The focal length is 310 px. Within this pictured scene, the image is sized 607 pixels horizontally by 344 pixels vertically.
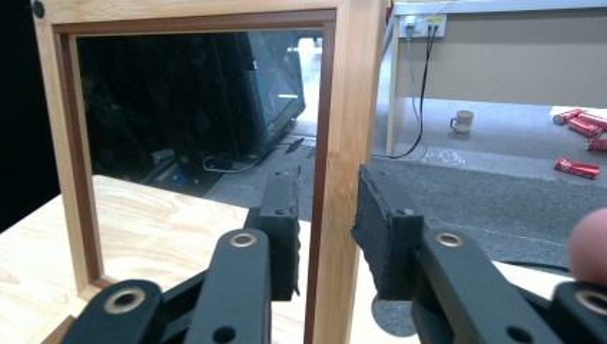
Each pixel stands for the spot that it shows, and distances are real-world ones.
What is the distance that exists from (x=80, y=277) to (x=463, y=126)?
1.816 m

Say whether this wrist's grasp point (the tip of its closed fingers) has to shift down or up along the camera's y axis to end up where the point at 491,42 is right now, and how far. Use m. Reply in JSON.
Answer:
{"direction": "up", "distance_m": 0.481}

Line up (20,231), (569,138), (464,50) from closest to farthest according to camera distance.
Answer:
(20,231), (464,50), (569,138)

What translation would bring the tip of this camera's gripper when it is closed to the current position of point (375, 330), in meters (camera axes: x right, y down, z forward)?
(0.057, 0.137, 0.168)

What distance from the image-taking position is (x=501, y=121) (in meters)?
1.724

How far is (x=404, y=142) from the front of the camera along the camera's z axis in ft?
5.508

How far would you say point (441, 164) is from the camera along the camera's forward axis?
58.90 inches

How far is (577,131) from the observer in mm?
1576

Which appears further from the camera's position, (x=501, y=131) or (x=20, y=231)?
(x=501, y=131)

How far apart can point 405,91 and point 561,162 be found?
2.542ft

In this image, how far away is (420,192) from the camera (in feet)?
4.461

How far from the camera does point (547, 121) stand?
1677 mm

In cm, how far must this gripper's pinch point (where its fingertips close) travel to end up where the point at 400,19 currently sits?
126.8

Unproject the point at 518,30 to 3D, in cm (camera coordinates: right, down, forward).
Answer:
(75.8, -49.4, 108.3)

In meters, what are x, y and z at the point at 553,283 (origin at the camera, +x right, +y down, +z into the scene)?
(0.238, 0.106, 0.294)

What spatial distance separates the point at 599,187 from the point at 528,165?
0.813 ft

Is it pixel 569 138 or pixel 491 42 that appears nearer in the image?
pixel 491 42

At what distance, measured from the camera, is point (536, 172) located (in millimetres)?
1376

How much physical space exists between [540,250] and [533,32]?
0.751m

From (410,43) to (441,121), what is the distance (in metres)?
0.703

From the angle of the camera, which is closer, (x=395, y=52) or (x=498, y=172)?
(x=395, y=52)

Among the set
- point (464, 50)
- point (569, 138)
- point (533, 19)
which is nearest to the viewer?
point (533, 19)

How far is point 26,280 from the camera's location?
37.3 cm

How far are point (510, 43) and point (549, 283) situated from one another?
44.21 inches

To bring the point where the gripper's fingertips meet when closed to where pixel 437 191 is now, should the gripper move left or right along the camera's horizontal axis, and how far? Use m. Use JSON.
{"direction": "right", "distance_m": 0.576}

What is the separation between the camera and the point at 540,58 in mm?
1112

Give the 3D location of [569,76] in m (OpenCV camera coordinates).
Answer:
(0.965, -0.344, 1.120)
